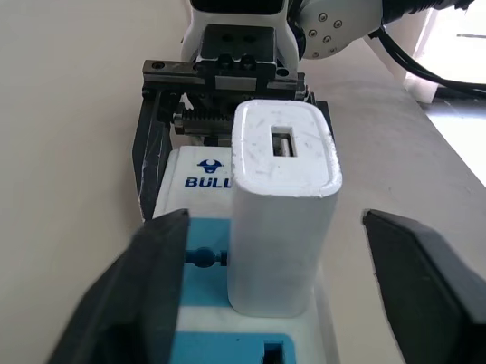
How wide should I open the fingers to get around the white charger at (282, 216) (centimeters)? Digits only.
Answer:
2.4
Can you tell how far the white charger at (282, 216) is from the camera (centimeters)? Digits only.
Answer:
8.3
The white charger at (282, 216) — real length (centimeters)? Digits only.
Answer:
6.6
